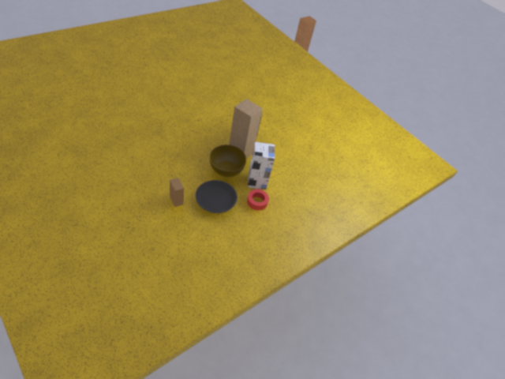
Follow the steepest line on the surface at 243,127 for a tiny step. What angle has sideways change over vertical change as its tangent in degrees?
0°
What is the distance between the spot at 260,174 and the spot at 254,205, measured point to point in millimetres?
78mm
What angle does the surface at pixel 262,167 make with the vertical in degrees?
0°
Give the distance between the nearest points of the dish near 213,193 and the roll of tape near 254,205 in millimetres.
25mm
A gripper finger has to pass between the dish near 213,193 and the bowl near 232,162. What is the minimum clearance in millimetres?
15mm
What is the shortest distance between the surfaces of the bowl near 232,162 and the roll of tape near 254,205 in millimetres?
58mm
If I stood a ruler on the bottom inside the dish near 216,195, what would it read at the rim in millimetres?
11mm
